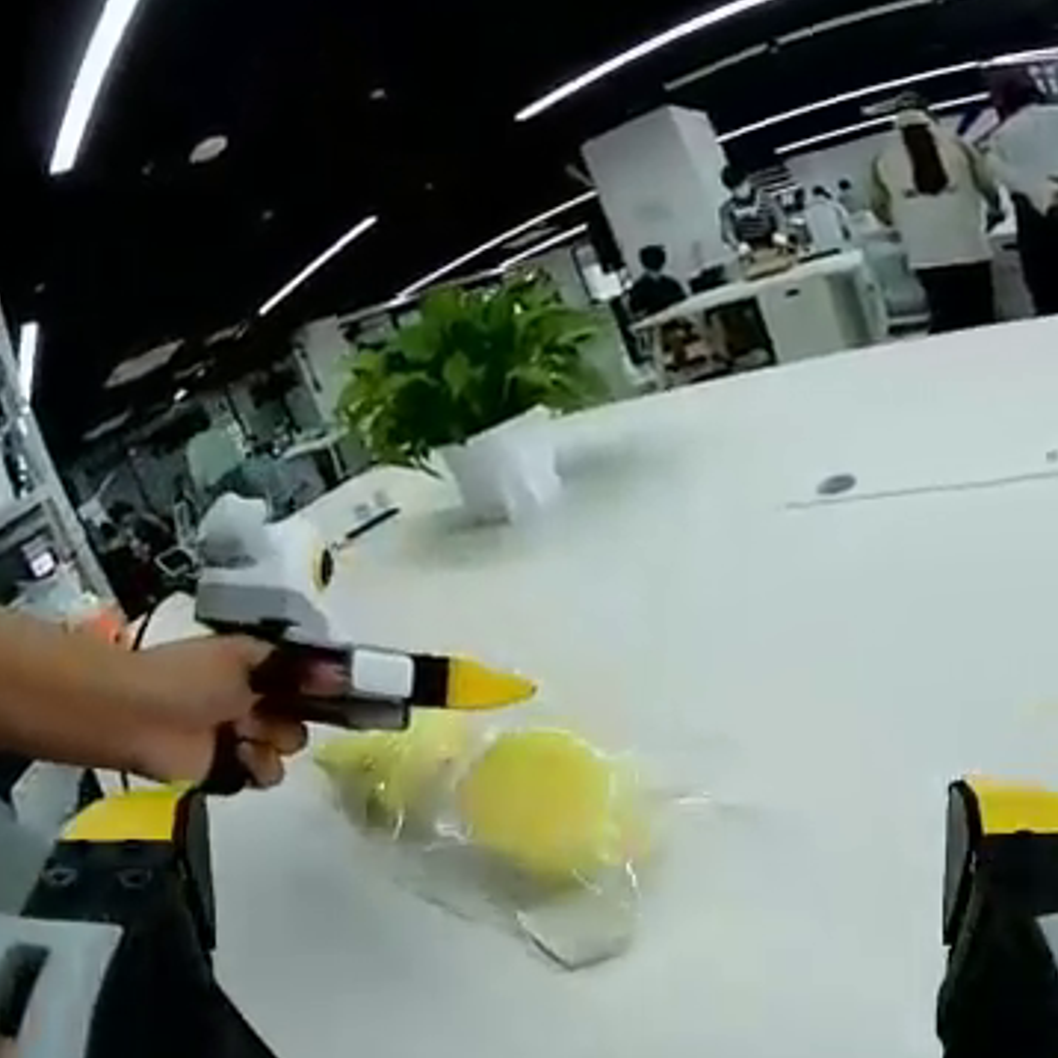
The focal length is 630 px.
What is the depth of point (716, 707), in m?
0.35
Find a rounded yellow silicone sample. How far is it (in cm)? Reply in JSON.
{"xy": [545, 799], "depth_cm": 27.3}
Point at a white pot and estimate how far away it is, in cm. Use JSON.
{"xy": [503, 471], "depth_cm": 81.5}
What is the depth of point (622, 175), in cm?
517.0
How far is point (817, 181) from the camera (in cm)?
538.9
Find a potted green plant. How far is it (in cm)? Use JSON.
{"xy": [459, 382], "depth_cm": 70.8}
